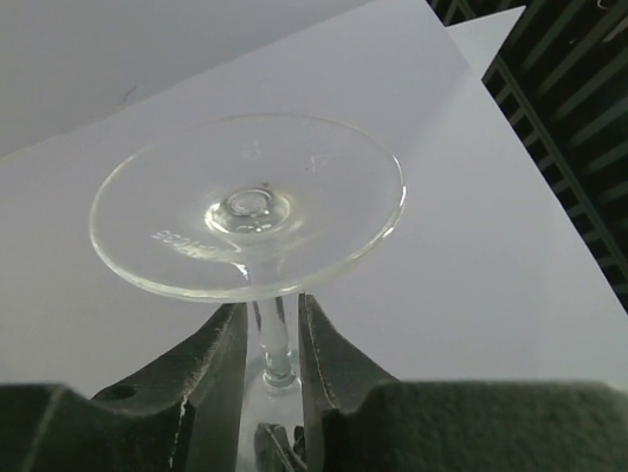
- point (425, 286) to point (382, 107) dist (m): 0.293
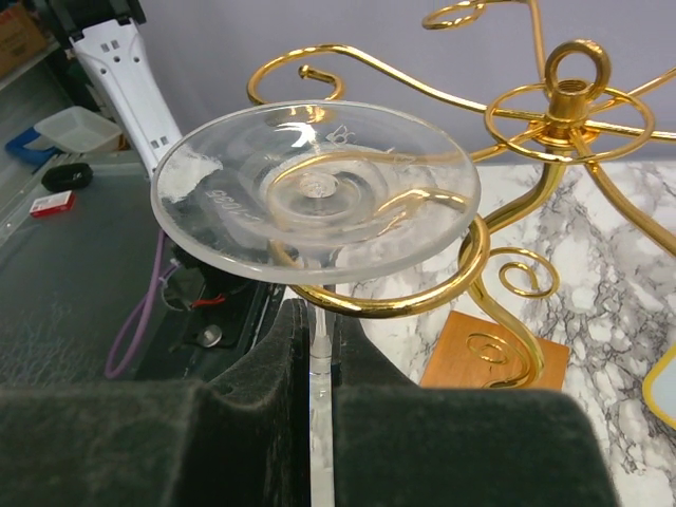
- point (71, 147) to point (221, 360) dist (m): 2.094
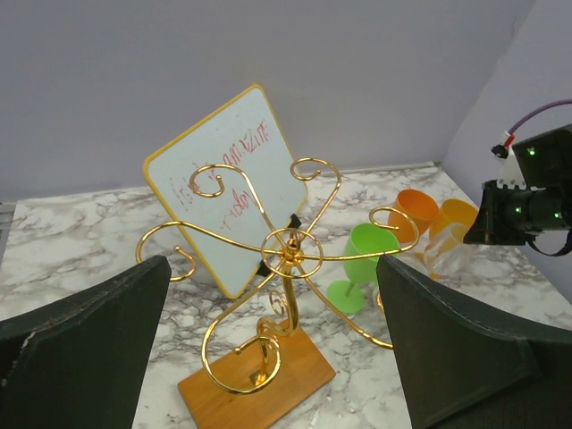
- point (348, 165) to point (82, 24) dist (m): 0.678
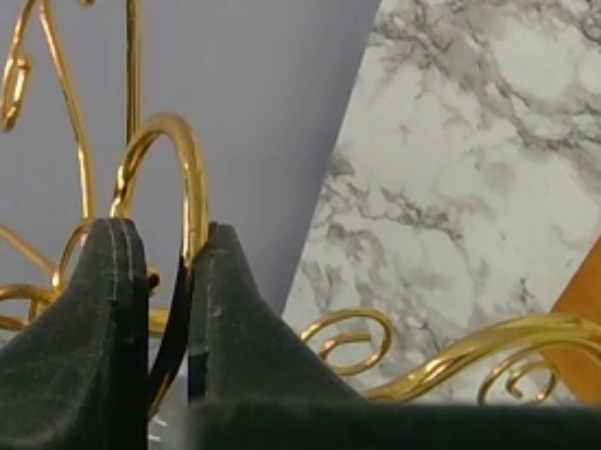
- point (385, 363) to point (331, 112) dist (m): 0.248
